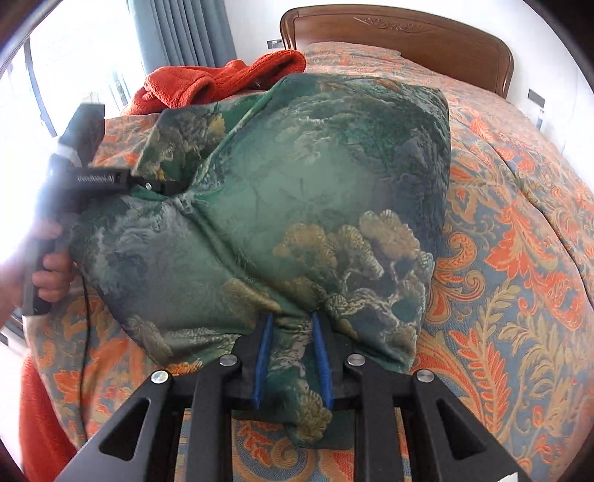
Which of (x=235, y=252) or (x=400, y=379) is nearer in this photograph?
(x=400, y=379)

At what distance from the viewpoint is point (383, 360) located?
10.3cm

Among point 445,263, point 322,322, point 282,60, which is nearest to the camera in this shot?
point 322,322

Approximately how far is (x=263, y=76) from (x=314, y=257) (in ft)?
1.97

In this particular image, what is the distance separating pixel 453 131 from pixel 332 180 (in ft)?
1.08

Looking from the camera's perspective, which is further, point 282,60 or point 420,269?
point 282,60

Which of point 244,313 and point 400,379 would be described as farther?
point 244,313

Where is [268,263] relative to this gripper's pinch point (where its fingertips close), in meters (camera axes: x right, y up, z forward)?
(-0.015, 0.032, 0.004)

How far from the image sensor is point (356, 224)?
128 millimetres

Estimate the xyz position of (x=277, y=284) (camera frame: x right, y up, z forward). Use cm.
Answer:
(-0.8, -1.7, 13.2)

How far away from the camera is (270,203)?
0.14 metres

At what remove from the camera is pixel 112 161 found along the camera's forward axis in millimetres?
351

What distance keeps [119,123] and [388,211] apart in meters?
0.70

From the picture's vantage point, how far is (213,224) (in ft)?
0.49

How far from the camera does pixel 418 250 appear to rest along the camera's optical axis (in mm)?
125

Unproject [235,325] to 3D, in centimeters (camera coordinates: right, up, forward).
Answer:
(-3.2, -4.0, 12.6)

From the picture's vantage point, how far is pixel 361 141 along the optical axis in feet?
0.47

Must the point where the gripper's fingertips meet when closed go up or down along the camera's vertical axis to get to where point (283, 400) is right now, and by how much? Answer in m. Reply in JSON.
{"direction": "down", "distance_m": 0.030}

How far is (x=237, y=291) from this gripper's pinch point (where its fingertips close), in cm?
3.6

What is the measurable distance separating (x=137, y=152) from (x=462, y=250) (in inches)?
21.53

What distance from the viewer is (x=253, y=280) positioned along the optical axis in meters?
0.14

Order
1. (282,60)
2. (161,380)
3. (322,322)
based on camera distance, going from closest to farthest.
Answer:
(161,380) → (322,322) → (282,60)

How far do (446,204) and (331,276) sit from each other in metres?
0.14

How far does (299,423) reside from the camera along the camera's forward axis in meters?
0.08

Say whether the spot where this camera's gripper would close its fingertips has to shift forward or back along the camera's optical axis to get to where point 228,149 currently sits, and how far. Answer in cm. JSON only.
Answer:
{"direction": "forward", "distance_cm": 3.8}

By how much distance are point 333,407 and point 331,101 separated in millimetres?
203

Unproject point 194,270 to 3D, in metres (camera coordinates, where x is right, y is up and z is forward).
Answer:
(-0.063, -0.009, 0.138)
